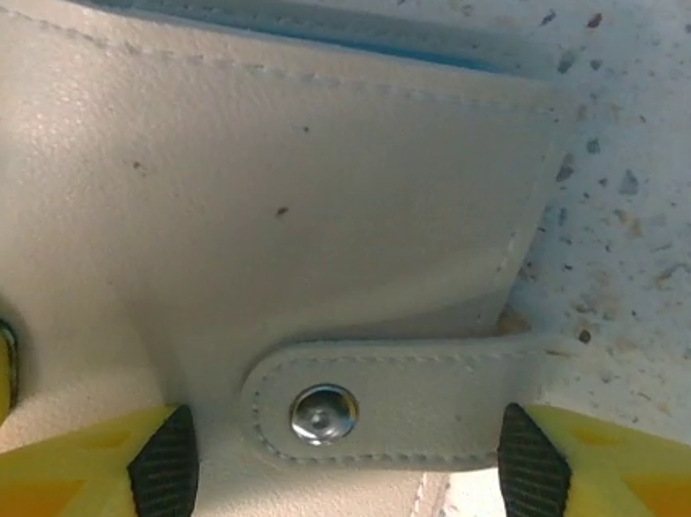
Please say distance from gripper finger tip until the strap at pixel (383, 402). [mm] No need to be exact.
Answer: It measures 8 millimetres.
